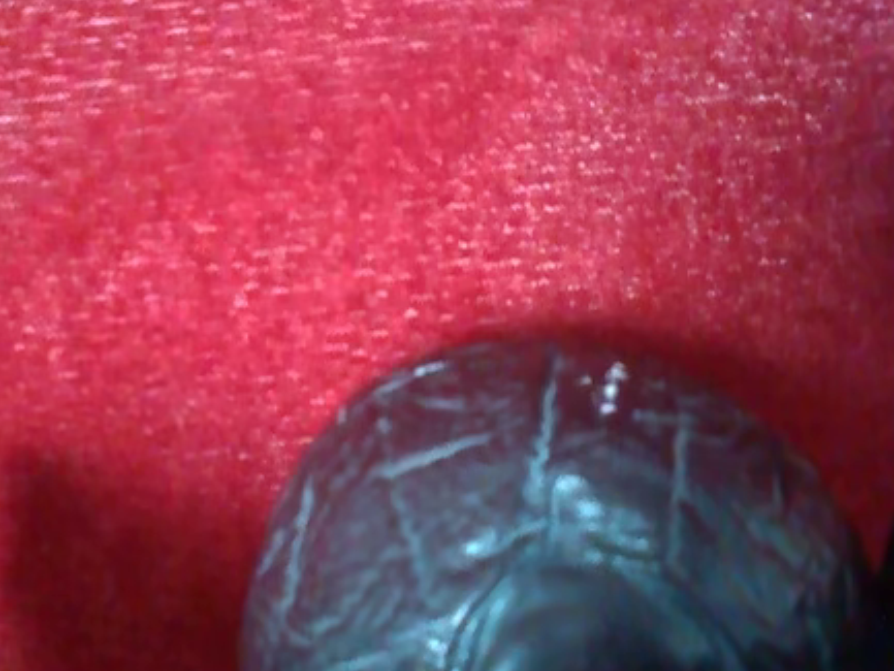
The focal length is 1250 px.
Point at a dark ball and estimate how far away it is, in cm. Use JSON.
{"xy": [554, 589], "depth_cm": 10.0}
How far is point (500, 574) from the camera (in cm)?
10.2
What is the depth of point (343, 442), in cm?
12.0
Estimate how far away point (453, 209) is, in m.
0.144
